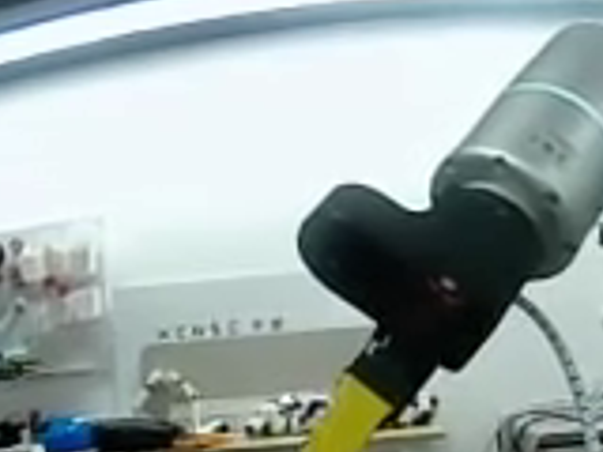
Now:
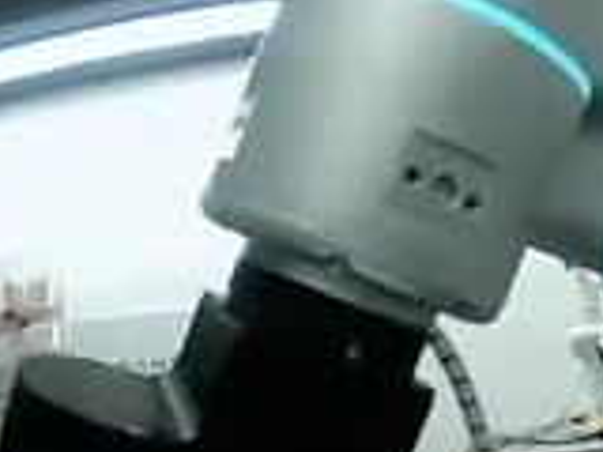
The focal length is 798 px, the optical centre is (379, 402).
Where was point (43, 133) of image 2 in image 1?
[85, 103]
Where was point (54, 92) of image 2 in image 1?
[96, 62]
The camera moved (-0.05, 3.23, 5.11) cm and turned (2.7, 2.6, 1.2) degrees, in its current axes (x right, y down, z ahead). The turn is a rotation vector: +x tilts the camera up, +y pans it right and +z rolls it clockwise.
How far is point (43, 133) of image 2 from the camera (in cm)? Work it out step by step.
In image 1: (85, 103)
Lens distortion: too large to triangulate
Depth by eye ≈ 321.1 cm
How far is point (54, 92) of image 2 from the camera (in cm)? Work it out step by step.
In image 1: (96, 62)
Lens distortion: too large to triangulate
Depth by eye ≈ 322.8 cm
